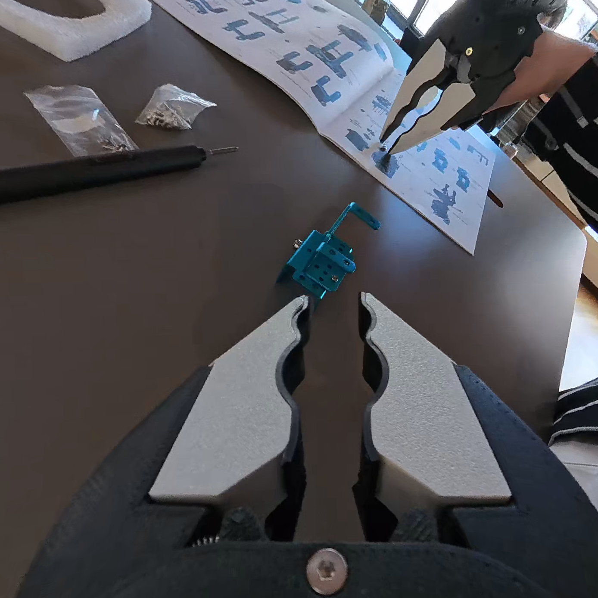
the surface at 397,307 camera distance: 28 cm
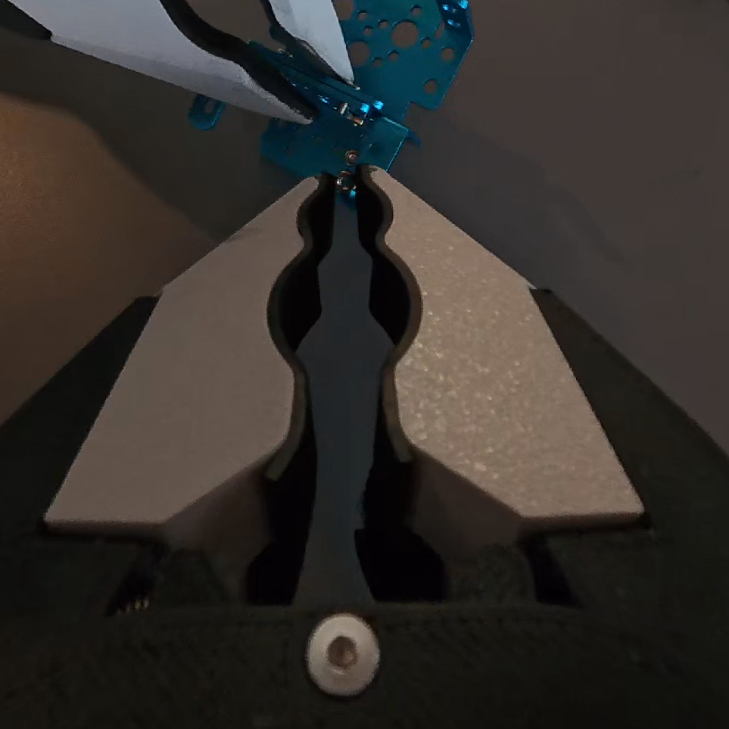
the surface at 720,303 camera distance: 17 cm
